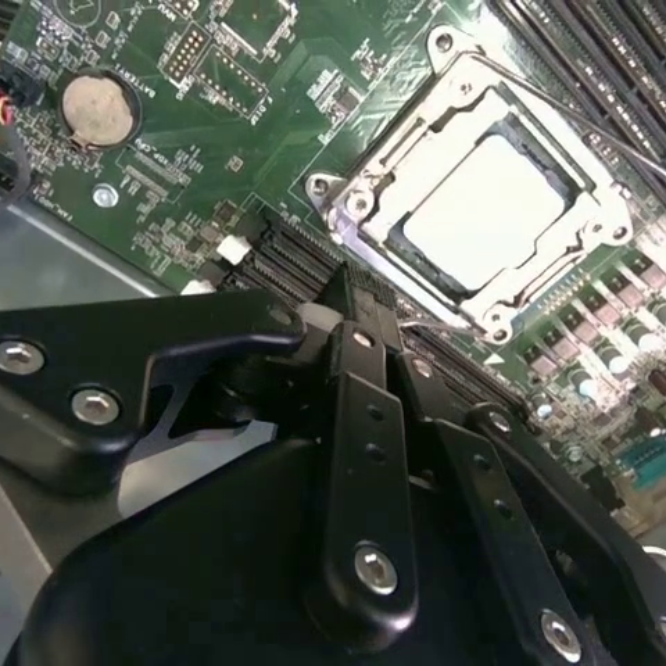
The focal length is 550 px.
Operator: To end up at the cpu, should the round coin battery be nudged left or right?
(A) right
(B) left
Robot: A
Operator: Does the cpu have a width larger than 0.1 m?
(A) No
(B) Yes
Robot: A
